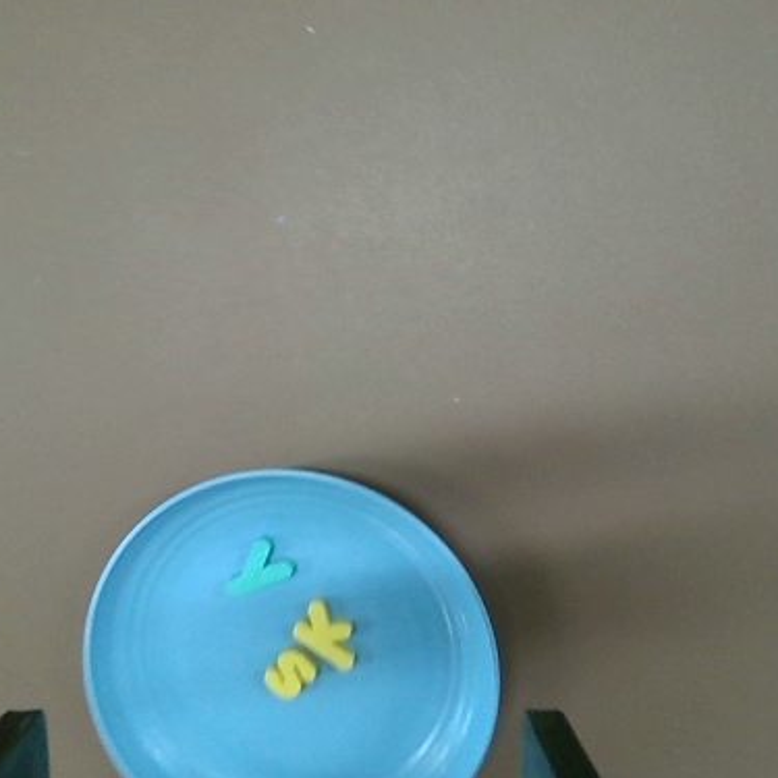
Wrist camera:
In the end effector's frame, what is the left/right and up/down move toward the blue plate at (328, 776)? right: 0.5 centimetres; down: 13.4 centimetres
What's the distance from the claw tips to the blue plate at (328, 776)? 26.2 centimetres
